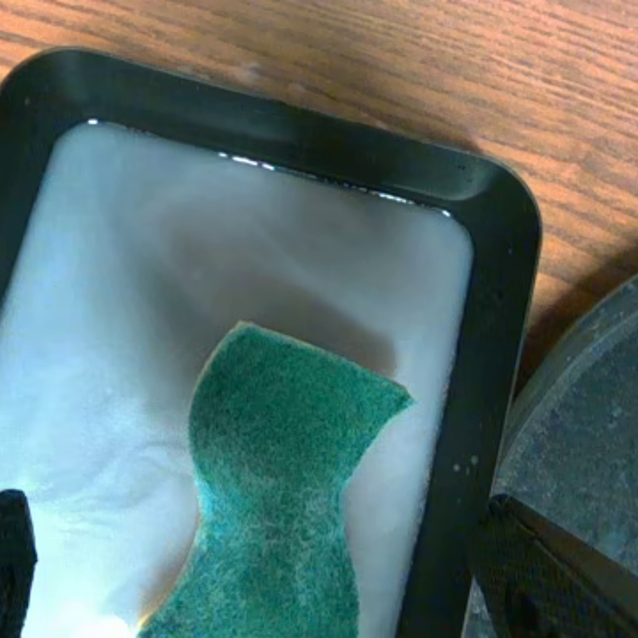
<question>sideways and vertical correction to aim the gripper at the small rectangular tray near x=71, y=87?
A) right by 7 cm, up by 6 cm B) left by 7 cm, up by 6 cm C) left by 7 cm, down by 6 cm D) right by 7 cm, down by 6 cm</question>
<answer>B</answer>
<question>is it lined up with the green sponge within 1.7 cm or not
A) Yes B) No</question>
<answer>B</answer>
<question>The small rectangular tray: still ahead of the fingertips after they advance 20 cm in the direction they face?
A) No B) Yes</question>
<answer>A</answer>
